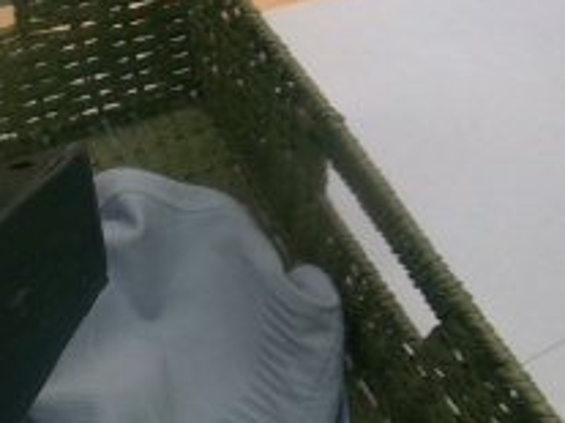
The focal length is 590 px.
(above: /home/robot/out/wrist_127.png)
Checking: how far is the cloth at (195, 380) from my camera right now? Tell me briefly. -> 25.4 cm from the camera.
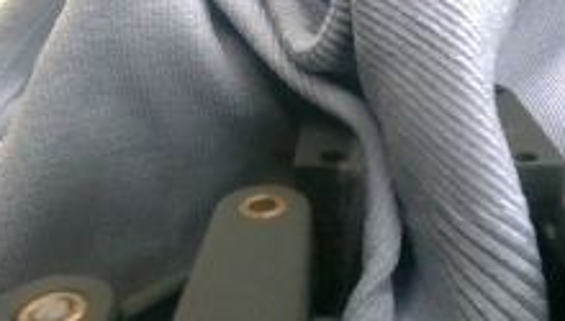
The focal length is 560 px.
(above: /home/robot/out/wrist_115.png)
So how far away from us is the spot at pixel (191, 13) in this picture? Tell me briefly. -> Around 10.6 cm.
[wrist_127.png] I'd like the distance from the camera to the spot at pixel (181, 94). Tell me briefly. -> About 37.6 cm from the camera.
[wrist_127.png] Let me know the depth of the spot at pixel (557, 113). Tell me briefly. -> Somewhere near 39.5 cm.
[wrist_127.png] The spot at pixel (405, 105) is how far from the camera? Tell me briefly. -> Estimated at 38.7 cm.
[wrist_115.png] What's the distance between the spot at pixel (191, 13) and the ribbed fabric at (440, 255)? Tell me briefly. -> 6.3 cm
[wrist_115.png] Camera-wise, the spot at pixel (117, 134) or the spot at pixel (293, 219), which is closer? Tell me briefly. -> Closer: the spot at pixel (293, 219)
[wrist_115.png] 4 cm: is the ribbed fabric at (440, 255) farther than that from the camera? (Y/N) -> Y
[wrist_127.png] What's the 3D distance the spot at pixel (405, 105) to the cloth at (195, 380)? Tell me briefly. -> Roughly 22.8 cm in a straight line.
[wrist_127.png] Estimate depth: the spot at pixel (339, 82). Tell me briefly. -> Somewhere near 39.5 cm.
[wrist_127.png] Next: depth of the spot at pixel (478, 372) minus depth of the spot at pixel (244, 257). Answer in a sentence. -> My estimate is -8.2 cm.
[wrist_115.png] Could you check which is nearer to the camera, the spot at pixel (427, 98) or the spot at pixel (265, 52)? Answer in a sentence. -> The spot at pixel (427, 98) is closest.
